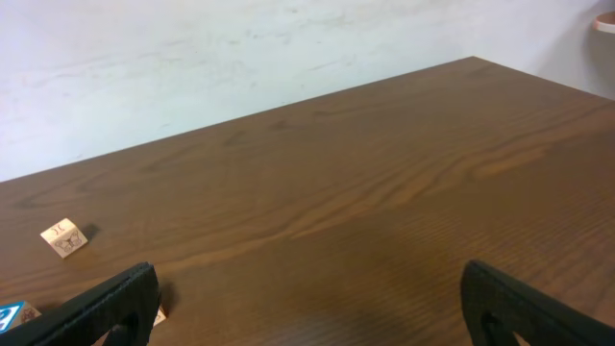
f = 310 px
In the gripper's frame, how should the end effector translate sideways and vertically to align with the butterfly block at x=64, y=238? 11 inches left / 6 inches down
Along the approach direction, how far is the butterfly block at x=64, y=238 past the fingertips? 9 inches
